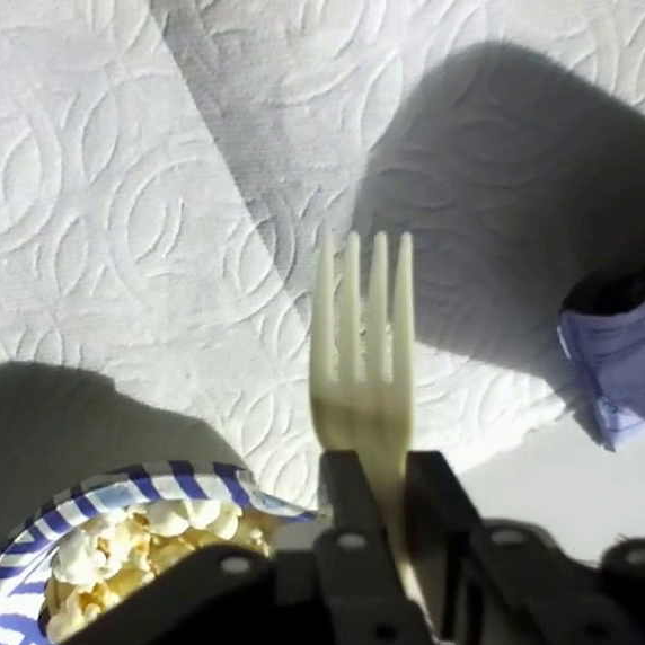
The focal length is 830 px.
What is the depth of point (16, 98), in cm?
23.3
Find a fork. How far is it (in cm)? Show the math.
Pixel: (360, 376)
Edge pixels: (315, 426), (412, 422)
Span in the image = sqrt((412 - 315)^2 + (426 - 422)^2) = 97 px
True span: about 2.1 cm
Depth = focal length * true span / span in the image = 830 * 2.1 / 97 = 18.0 cm
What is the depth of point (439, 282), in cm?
26.6
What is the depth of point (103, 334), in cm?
26.9
